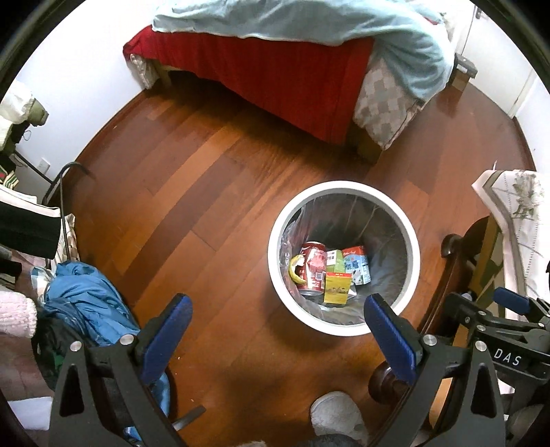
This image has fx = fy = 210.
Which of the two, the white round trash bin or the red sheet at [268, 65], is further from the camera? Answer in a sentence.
The red sheet is deeper.
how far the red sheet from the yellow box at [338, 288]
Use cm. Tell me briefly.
About 64.6 centimeters.
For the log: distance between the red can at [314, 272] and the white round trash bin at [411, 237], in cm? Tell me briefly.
Somewhere around 21.1 centimeters.
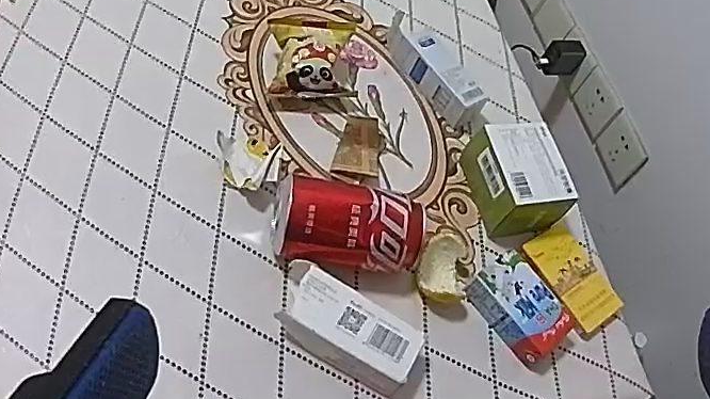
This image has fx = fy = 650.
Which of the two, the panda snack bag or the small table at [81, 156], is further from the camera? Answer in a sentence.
The panda snack bag is deeper.
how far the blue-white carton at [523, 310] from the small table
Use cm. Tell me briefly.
About 38.7 centimeters.
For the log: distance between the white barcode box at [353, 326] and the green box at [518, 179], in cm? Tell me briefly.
Somewhere around 19.5 centimeters.
